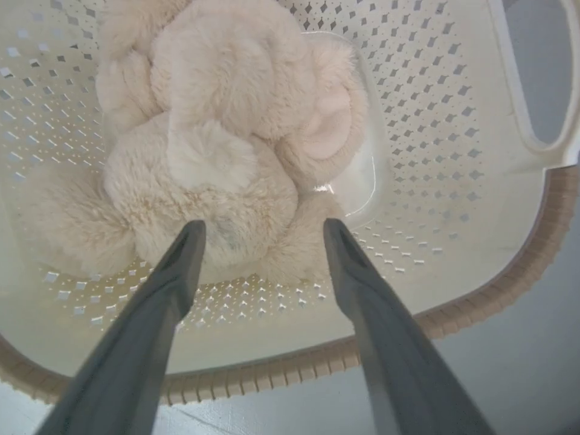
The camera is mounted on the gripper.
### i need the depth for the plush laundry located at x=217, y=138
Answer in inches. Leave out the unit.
5.4

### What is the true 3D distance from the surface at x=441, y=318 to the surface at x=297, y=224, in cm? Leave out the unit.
10.2

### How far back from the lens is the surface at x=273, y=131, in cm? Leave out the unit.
19.2

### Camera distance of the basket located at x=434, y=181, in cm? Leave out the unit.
22.1

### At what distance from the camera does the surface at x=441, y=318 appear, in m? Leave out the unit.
0.136

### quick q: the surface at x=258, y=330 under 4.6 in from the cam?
No.

